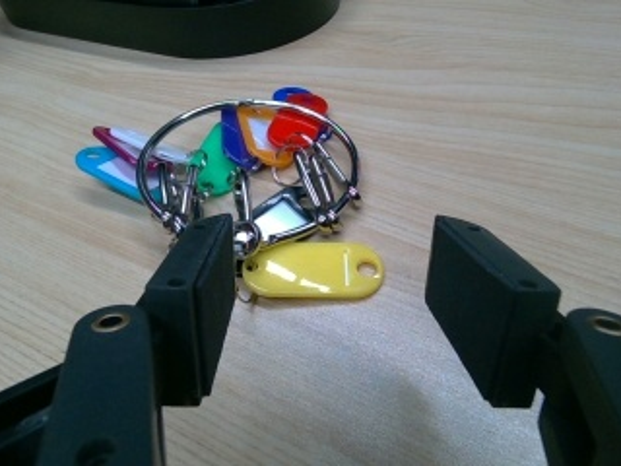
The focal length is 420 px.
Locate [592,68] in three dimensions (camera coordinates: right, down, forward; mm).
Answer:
(145, -84, 219)

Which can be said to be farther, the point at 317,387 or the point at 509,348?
the point at 317,387

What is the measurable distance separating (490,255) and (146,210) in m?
0.139

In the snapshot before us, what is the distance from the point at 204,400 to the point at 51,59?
267mm

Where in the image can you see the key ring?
(247,154)

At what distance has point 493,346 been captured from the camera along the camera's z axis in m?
0.076

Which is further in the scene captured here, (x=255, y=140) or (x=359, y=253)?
(x=255, y=140)

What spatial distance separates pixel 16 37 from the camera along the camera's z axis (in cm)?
30.3

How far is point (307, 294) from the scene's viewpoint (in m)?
0.138

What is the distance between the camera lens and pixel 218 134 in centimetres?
19.0

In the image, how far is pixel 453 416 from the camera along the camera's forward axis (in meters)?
0.115

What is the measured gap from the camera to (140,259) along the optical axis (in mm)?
157

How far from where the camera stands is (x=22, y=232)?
0.563ft

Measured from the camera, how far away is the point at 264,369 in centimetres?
12.7

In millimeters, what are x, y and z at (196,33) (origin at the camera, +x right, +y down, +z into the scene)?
(-67, -117, 246)

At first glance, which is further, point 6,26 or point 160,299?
point 6,26

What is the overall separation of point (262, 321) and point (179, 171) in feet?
0.242
